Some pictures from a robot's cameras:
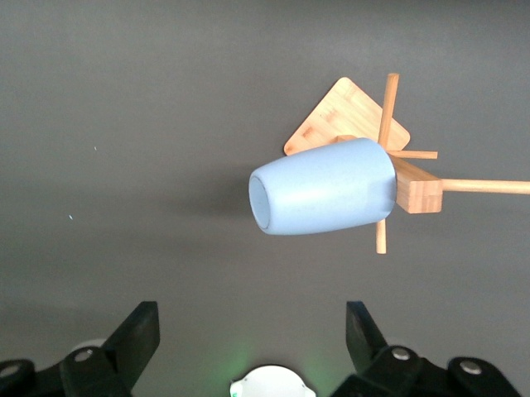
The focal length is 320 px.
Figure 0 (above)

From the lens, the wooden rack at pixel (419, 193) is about 23.6 cm away.
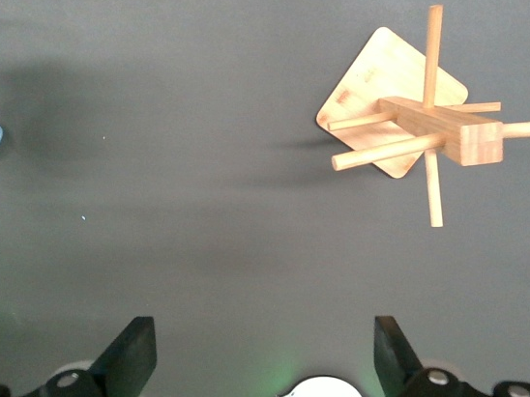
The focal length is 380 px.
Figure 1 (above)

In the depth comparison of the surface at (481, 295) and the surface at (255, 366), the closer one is the surface at (481, 295).
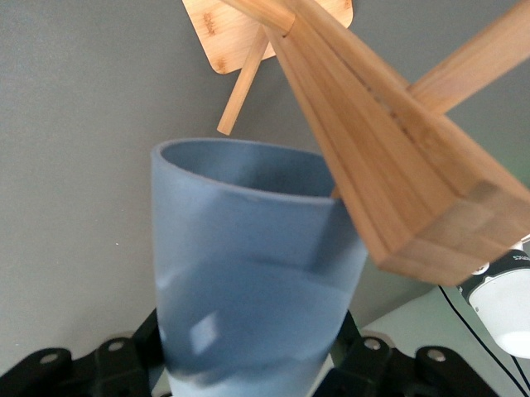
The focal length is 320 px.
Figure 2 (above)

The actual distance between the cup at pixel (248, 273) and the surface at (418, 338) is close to 83.3 cm.
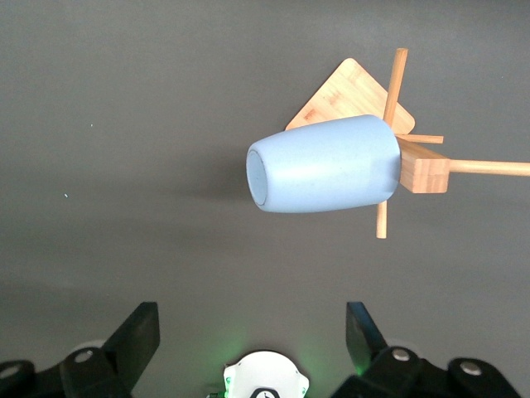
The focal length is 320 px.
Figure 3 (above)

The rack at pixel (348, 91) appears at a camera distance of 51.4 cm.
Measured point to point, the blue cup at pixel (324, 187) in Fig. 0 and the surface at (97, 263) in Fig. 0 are 57.6 cm apart.
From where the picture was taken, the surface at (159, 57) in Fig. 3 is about 52.4 cm away.
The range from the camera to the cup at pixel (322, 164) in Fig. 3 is 23.0 cm.
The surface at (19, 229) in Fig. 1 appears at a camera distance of 68.5 cm.
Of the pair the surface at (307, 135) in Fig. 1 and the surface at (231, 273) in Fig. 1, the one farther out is the surface at (231, 273) in Fig. 1.
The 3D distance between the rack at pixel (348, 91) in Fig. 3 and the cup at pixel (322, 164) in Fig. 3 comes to 33.3 cm.
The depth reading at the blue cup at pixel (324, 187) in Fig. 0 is 24.2 cm.
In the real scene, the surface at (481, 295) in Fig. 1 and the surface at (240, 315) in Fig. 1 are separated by 41.0 cm, point to point.
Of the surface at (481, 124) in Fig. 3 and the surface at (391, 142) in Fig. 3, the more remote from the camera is the surface at (481, 124) in Fig. 3.
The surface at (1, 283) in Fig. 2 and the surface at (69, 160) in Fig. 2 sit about 32.5 cm from each other.
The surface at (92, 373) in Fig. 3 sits 9.6 cm from the camera.
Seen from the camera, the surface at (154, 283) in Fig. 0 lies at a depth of 65.0 cm.
